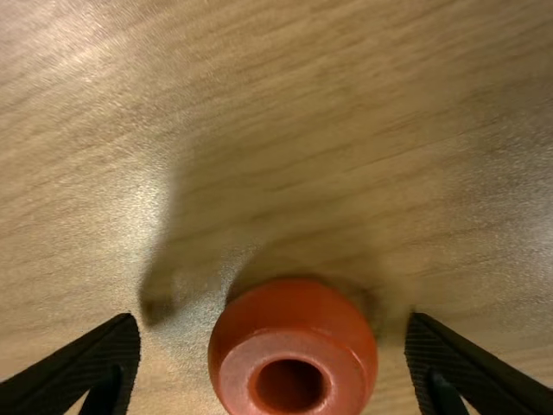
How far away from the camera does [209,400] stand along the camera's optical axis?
11.1cm

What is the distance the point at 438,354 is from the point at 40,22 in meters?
0.12

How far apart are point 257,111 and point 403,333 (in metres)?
0.07

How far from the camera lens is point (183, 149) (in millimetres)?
82

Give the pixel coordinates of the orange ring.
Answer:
(293, 351)

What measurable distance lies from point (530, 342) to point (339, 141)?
0.264 feet

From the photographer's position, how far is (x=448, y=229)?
8.4 cm

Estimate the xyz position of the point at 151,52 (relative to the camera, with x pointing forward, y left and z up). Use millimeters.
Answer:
(75, 27, 35)

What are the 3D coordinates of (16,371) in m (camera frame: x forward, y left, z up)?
(0.113, 0.086, -0.055)

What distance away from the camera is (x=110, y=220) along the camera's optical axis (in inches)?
3.55

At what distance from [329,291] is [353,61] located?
54 mm

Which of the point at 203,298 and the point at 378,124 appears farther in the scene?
the point at 203,298

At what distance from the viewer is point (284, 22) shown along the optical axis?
7.1 centimetres

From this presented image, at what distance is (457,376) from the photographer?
0.07 metres

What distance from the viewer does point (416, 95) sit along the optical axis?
74 millimetres

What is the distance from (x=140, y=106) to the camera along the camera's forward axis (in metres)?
0.08
